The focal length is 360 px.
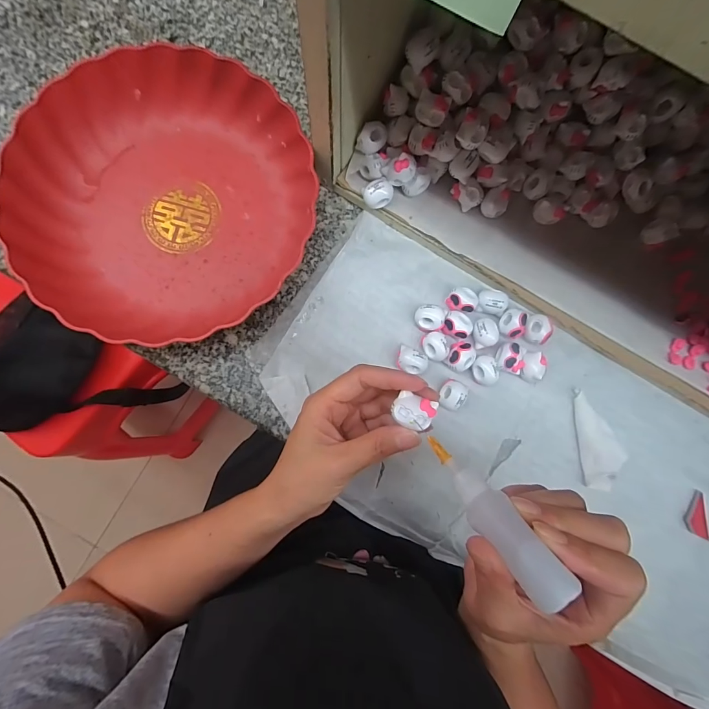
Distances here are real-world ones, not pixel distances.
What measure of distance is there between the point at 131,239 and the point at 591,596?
0.41m

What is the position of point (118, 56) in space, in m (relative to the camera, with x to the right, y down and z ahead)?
(-0.195, -0.245, 0.298)

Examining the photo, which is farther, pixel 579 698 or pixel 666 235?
pixel 579 698

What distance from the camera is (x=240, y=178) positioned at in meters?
0.33

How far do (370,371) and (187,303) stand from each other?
0.19 m

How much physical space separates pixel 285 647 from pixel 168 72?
0.44 metres

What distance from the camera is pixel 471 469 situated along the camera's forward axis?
1.023 feet

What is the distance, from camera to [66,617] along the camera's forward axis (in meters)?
0.23

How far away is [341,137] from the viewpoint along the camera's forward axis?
27.6 cm

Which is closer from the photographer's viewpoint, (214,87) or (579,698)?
(214,87)

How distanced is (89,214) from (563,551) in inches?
16.76

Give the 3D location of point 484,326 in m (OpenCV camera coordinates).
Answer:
(0.110, -0.024, 0.307)

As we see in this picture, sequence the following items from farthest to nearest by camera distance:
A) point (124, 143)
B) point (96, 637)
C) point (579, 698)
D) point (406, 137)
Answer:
point (579, 698) → point (124, 143) → point (406, 137) → point (96, 637)

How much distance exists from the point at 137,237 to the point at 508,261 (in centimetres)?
33.1

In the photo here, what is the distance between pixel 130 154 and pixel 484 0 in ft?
1.10

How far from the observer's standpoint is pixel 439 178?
32.0 centimetres

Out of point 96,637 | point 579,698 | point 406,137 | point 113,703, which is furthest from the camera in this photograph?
point 579,698

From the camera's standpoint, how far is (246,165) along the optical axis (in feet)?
1.10

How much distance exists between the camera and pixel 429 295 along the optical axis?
328 millimetres

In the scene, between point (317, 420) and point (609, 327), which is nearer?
point (317, 420)

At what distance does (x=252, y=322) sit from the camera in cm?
32.3

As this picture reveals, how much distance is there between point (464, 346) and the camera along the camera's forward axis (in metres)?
0.31

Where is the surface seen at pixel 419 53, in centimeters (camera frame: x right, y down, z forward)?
(4.7, -21.7, 26.1)
